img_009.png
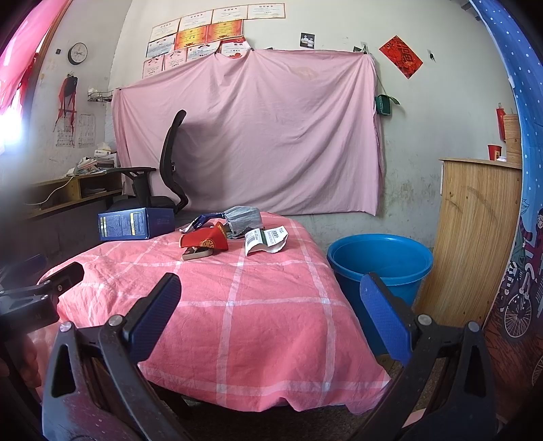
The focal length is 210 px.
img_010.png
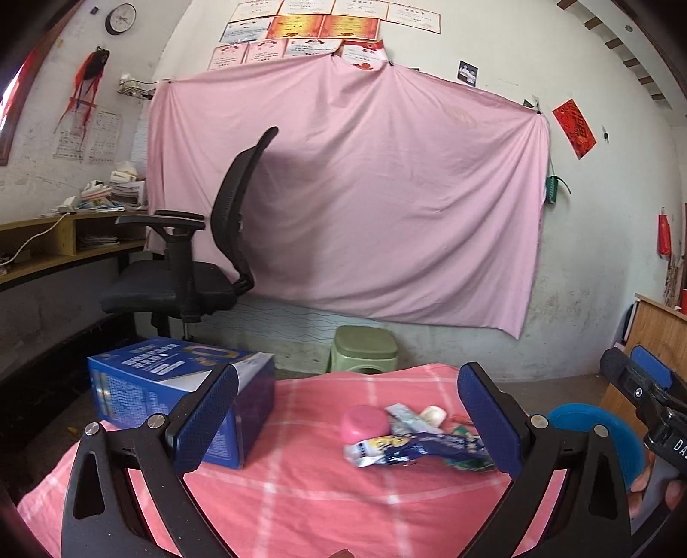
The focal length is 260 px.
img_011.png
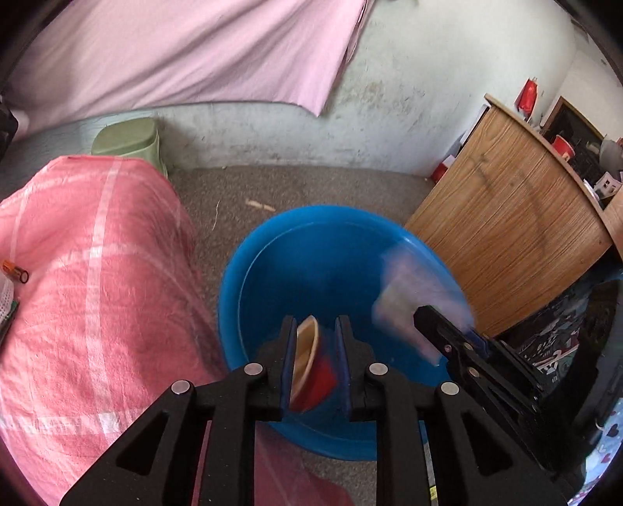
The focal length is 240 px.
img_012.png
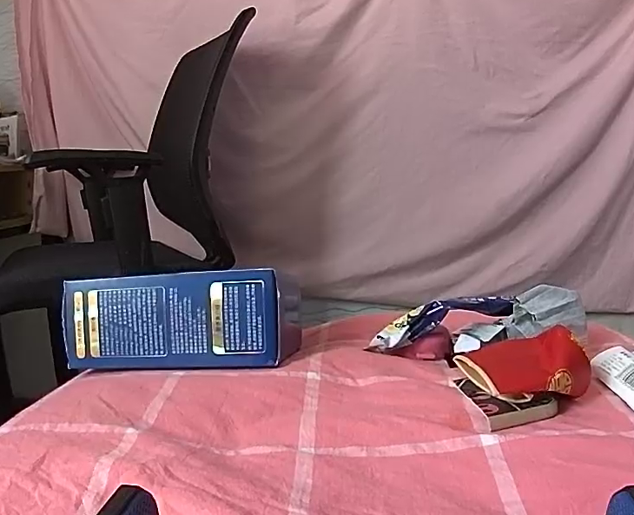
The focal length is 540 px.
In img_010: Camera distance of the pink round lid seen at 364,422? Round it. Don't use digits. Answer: twenty-five centimetres
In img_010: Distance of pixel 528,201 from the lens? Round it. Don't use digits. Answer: ninety-three centimetres
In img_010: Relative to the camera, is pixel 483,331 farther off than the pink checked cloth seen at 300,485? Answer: yes
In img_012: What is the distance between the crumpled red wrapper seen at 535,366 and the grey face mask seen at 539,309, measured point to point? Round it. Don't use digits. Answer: eleven centimetres
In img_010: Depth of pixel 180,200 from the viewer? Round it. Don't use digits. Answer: ninety-four centimetres
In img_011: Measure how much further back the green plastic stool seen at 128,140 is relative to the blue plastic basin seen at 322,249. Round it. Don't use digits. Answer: eighteen centimetres
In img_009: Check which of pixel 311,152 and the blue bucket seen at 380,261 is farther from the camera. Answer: pixel 311,152
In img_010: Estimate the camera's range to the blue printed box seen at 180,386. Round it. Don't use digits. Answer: seventeen centimetres
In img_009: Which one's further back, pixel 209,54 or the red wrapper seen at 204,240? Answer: pixel 209,54
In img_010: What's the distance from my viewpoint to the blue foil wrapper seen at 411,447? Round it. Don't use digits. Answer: twenty centimetres
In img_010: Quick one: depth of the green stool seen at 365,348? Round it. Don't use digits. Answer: ninety-one centimetres
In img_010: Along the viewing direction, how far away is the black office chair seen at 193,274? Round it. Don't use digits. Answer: fifty-six centimetres
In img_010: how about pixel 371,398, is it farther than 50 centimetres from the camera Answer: no
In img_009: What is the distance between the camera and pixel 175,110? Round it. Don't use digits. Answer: one hundred seventeen centimetres
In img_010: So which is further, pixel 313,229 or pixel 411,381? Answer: pixel 313,229
